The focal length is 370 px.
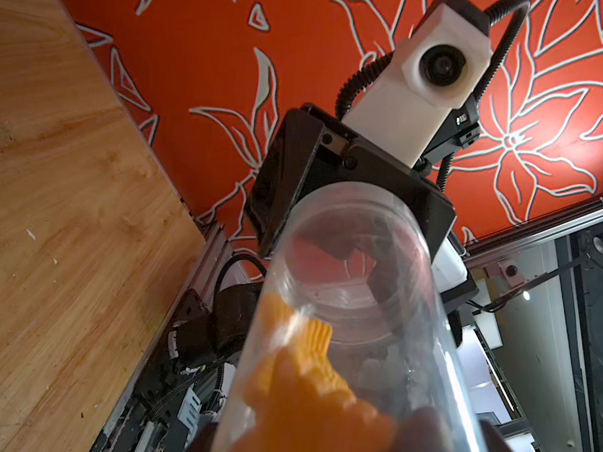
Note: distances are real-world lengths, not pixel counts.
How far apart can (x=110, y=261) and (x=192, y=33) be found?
0.410 meters

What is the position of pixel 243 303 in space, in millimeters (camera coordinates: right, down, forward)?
(-79, 102, 528)

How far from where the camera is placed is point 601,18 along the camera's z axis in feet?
2.009

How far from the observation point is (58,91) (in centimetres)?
51.9

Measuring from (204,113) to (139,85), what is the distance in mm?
120

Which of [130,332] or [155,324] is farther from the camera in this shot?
[155,324]

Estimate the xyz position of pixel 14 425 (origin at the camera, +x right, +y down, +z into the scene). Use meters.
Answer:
(-0.234, 0.155, 0.328)

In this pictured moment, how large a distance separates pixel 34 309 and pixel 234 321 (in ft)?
0.720

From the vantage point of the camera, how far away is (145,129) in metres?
0.757

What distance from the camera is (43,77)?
1.651ft

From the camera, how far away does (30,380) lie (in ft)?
1.162

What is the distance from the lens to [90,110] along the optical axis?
1.849 ft

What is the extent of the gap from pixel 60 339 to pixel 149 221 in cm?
23.3

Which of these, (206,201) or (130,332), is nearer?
(130,332)

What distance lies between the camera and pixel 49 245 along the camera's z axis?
421 millimetres

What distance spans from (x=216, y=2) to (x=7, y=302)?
1.737 ft

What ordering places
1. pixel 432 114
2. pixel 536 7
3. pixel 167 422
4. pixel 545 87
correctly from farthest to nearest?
pixel 545 87 → pixel 536 7 → pixel 167 422 → pixel 432 114

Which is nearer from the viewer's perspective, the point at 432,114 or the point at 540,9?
the point at 432,114

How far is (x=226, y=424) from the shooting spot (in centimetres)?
8.2

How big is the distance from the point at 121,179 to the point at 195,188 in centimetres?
23.8

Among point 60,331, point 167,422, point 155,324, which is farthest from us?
point 155,324

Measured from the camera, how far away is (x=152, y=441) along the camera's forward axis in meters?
0.451

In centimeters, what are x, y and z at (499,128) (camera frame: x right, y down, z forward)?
(40.6, -18.6, 71.1)
